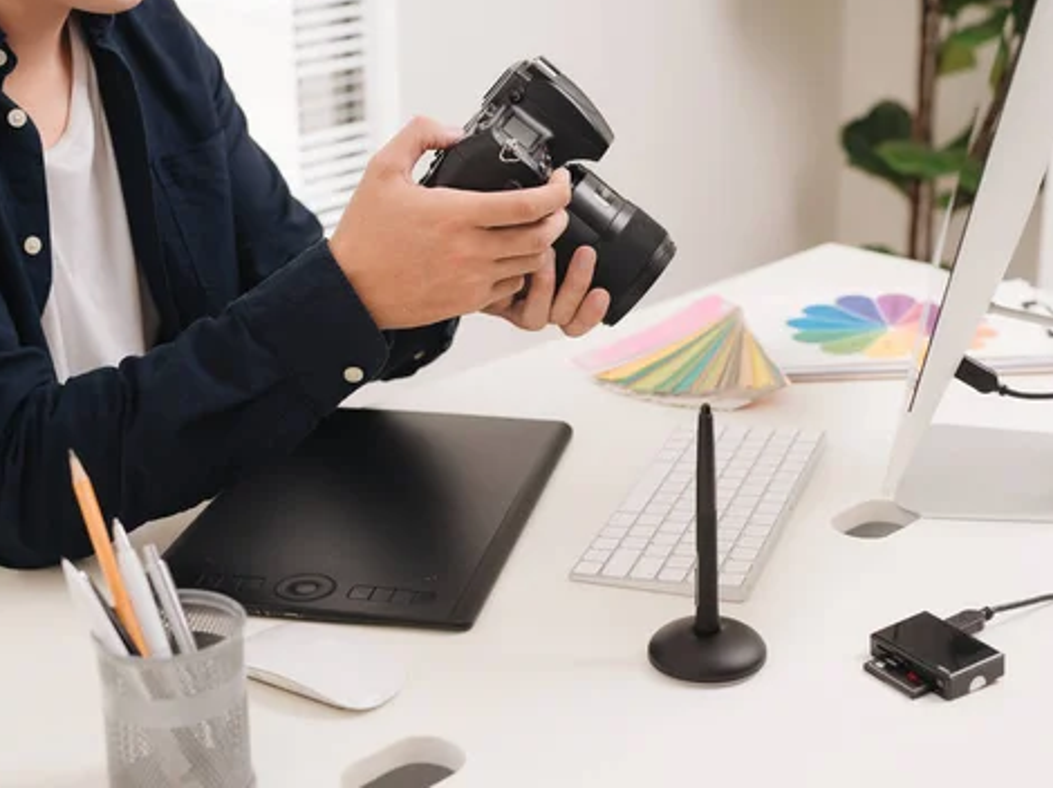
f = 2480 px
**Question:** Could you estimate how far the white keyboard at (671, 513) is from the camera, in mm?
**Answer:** The depth is 1751mm.

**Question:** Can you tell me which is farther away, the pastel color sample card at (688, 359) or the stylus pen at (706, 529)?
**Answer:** It's the pastel color sample card.

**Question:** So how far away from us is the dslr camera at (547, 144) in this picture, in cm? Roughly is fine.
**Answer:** 170cm.

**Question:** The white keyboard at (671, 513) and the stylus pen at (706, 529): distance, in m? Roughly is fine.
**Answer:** Straight line: 0.22m.

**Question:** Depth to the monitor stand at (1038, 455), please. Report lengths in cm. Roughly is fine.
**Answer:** Depth: 183cm.

